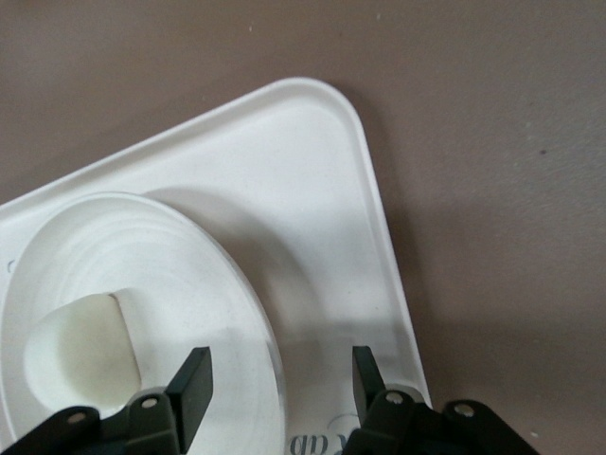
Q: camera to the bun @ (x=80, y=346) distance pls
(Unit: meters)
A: 0.19 meters
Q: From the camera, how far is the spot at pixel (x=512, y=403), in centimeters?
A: 15 centimeters
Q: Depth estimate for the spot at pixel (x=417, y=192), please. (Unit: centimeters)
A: 16 centimeters
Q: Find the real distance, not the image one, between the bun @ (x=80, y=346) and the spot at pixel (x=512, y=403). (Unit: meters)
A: 0.21 meters
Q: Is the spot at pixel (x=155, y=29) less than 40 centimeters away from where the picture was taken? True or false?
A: True
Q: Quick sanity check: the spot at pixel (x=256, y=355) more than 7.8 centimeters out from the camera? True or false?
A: True
